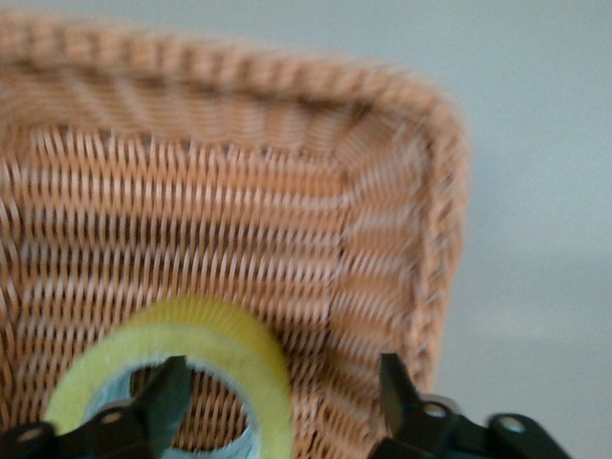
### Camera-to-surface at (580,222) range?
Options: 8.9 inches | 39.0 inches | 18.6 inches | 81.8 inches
8.9 inches

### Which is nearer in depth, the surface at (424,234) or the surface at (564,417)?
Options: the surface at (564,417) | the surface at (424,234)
the surface at (424,234)

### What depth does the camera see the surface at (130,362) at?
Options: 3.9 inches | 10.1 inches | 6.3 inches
6.3 inches

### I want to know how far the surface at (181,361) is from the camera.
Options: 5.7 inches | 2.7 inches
5.7 inches

